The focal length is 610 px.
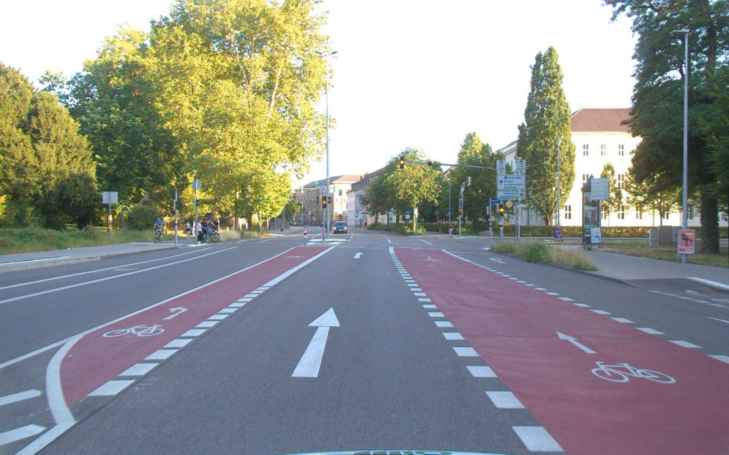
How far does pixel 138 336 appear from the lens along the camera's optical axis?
792cm

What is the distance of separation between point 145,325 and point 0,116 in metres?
58.3

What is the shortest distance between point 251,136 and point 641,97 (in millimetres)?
46188

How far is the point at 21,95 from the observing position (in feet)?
196

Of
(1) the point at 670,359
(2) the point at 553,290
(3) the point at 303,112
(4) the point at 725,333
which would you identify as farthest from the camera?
(3) the point at 303,112

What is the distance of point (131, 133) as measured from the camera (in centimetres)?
7358

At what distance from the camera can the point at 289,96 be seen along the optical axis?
66657mm

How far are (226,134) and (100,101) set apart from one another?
2497 cm

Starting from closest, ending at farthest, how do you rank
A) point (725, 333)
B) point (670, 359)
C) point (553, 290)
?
1. point (670, 359)
2. point (725, 333)
3. point (553, 290)

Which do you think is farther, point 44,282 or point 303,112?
point 303,112

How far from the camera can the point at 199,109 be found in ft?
229

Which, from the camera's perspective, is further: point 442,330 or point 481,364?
point 442,330

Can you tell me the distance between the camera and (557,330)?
879cm

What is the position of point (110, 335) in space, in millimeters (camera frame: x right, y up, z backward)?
(-3449, -1413, -8142)

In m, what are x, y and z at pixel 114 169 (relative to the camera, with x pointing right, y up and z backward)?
(-30.66, 6.18, -73.31)

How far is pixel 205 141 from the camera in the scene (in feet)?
197

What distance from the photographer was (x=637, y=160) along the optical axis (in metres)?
32.1

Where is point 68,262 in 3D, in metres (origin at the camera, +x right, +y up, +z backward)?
(-11.86, -1.47, -24.04)

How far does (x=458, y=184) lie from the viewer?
79510 millimetres

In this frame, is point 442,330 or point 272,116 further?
point 272,116

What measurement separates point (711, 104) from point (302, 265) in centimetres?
2204

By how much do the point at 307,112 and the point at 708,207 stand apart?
46.9 metres

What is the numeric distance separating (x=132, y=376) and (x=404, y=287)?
8756mm
